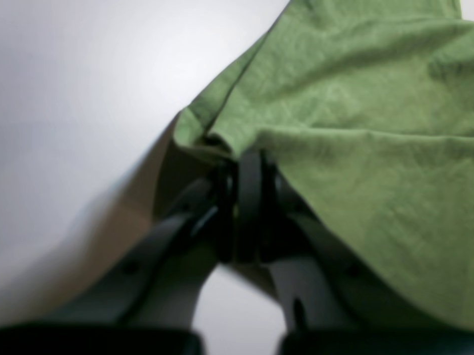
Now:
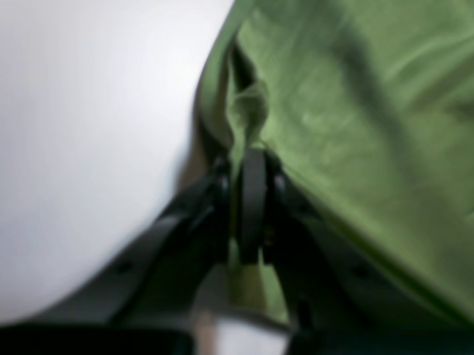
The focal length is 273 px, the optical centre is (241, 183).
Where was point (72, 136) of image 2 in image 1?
[205, 69]
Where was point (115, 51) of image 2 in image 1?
[240, 22]
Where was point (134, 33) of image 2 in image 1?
[253, 14]
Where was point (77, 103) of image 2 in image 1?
[212, 48]
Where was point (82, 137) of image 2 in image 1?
[211, 72]
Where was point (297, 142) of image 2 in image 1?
[334, 119]
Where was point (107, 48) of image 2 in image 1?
[236, 19]
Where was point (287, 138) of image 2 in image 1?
[330, 115]
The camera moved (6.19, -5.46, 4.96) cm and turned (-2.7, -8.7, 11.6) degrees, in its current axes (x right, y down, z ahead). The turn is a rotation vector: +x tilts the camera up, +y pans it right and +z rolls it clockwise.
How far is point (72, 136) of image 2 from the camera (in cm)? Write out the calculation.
Same point in image 1: (205, 69)
Lens distortion: small
With the camera's turn undone = (205, 69) rotated by (2.7, 8.7, -11.6) degrees = (223, 61)
Shift in x = 223 - 72 = 151 px
Pixels from centre = 223 - 241 = -18 px
Depth = (focal length * move right - pixels from centre * move ahead) / shift = (273 * 6.19 - (-18) * 4.96) / 151 = (1689.87 - (-89.28)) / 151 = 1779.15 / 151 = 11.8 cm
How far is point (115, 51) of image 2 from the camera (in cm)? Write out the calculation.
Same point in image 1: (240, 22)
Lens distortion: small
With the camera's turn undone = (240, 22) rotated by (2.7, 8.7, -11.6) degrees = (247, 3)
Shift in x = 247 - 115 = 132 px
Pixels from centre = 247 - 241 = 6 px
Depth = (focal length * move right - pixels from centre * move ahead) / shift = (273 * 6.19 - 6 * 4.96) / 132 = (1689.87 - 29.76) / 132 = 1660.11 / 132 = 12.6 cm
